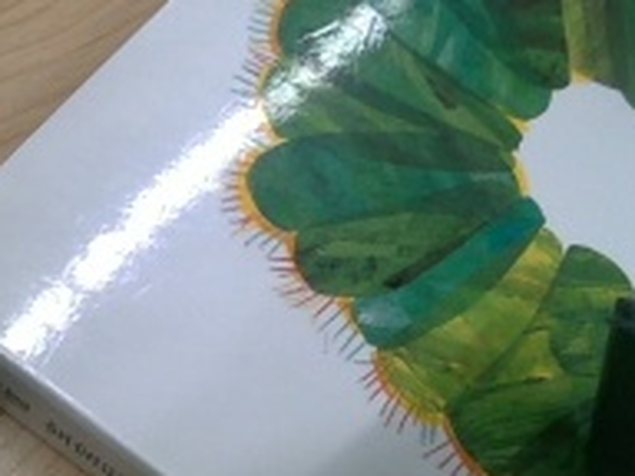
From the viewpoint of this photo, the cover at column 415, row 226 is 0.104 meters away.
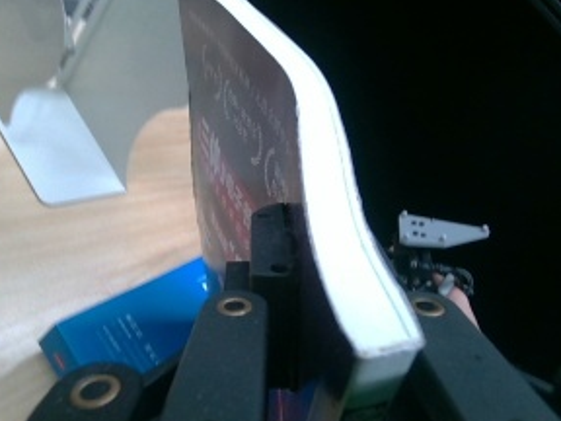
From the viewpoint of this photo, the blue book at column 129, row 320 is 0.275 meters away.
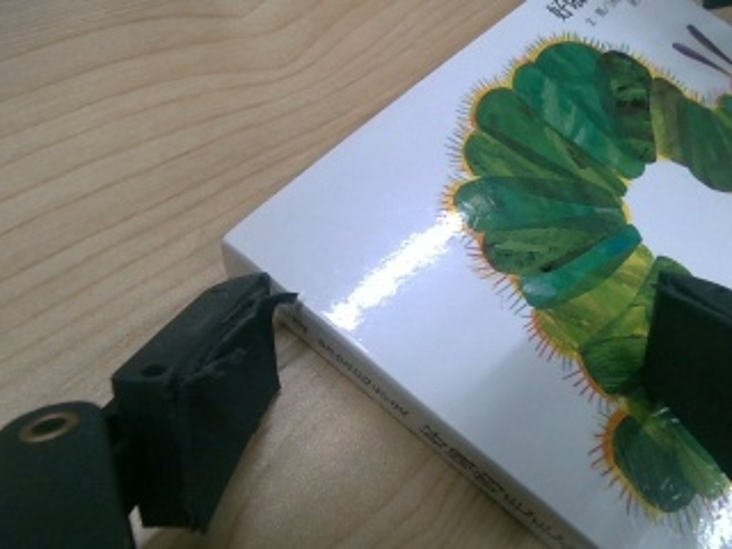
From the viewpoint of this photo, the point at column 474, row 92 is 0.124 meters away.
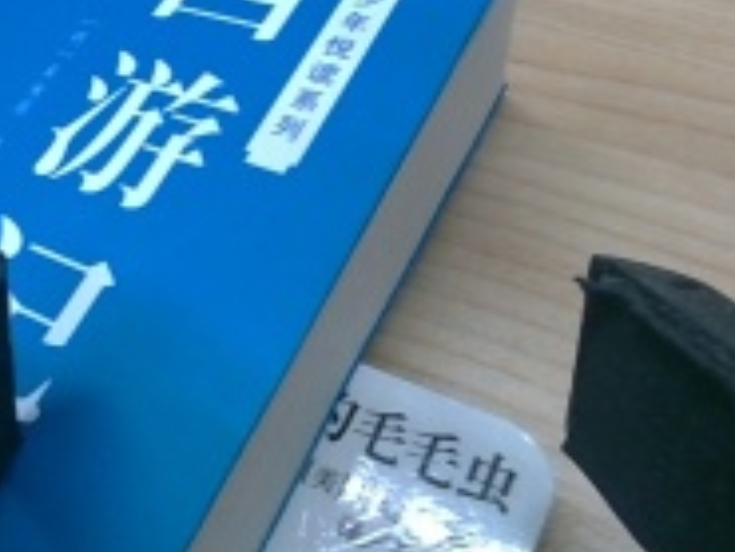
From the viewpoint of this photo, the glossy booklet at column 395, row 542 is 0.123 meters away.
